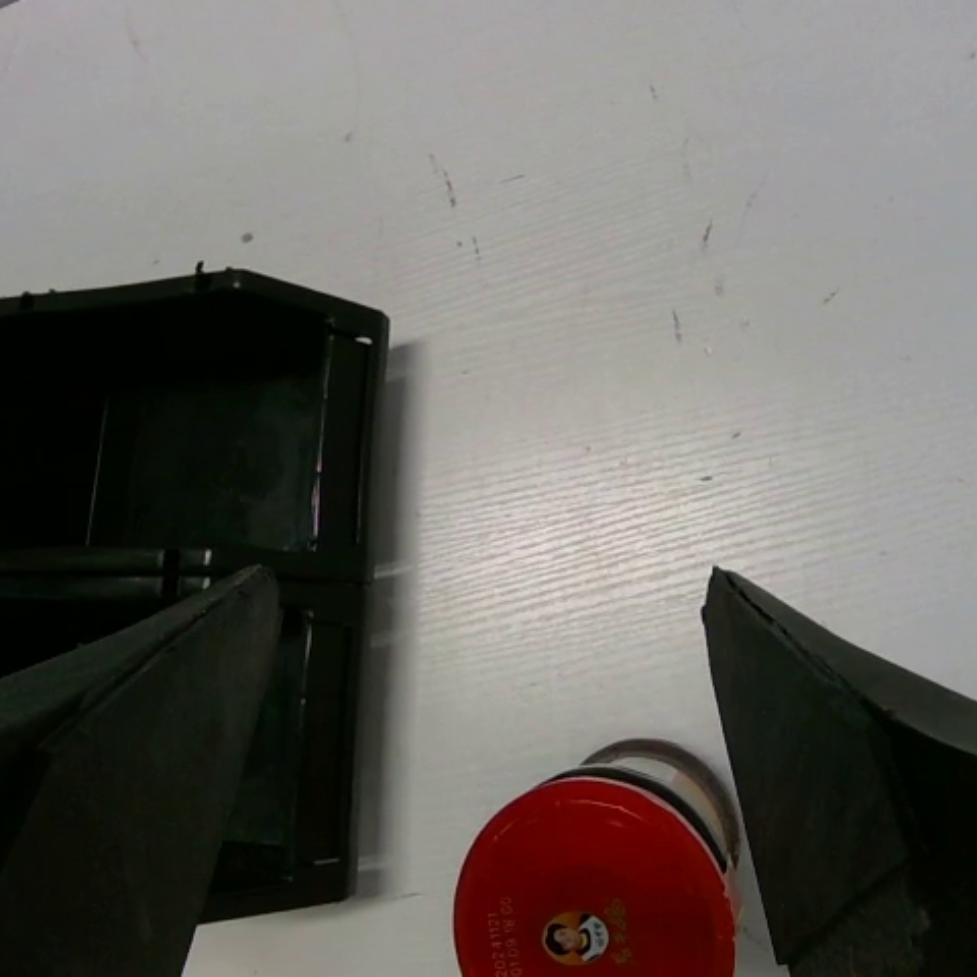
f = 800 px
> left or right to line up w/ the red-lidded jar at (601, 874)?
right
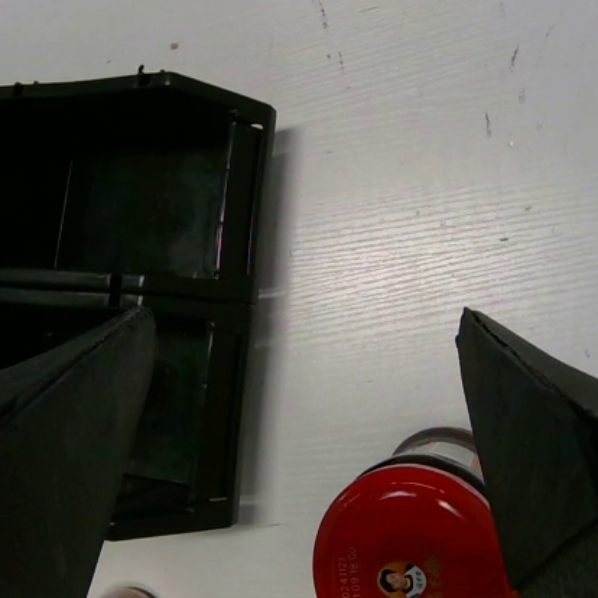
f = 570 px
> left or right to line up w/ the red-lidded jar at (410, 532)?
right
